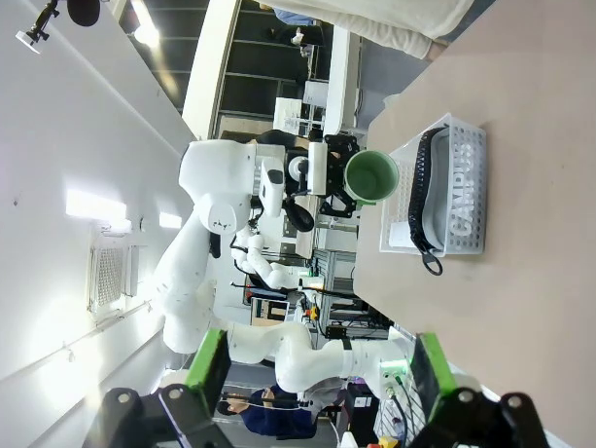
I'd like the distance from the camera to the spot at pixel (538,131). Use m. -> I'd say 0.393 m.
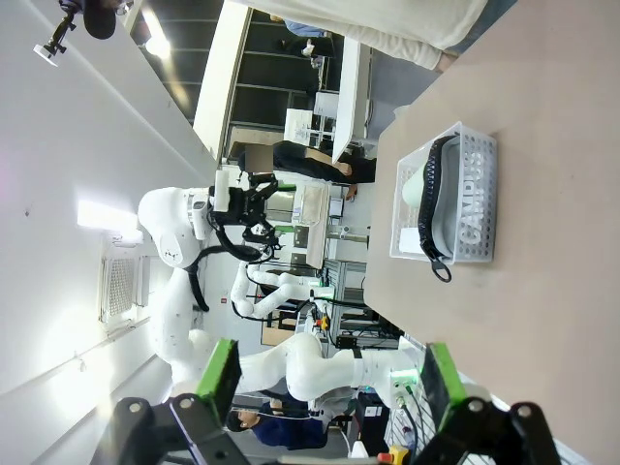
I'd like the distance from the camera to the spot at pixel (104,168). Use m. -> I'd say 3.455 m.
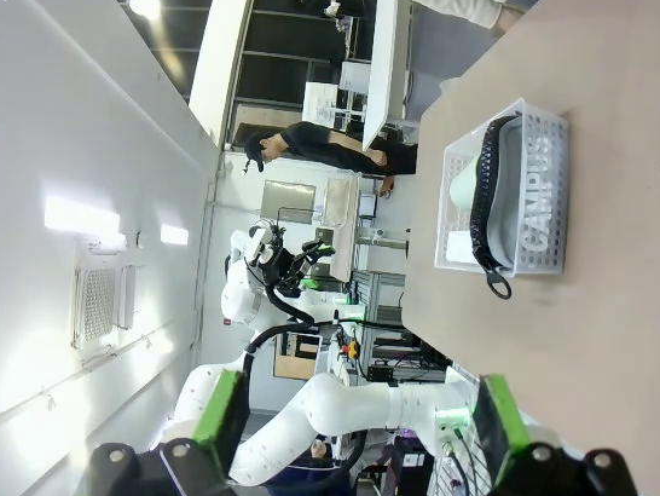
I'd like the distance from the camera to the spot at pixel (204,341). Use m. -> I'd say 6.583 m.
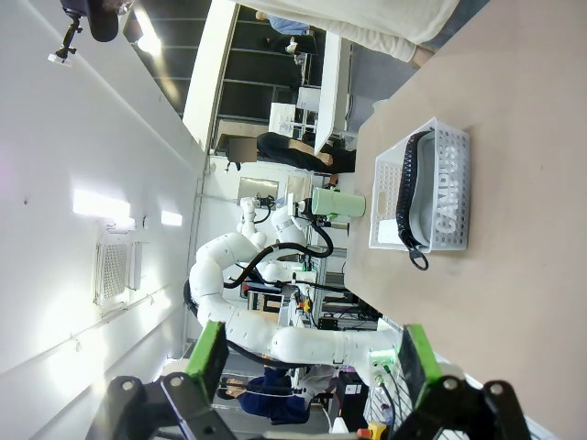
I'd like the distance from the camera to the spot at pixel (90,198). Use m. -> I'd say 3.330 m.
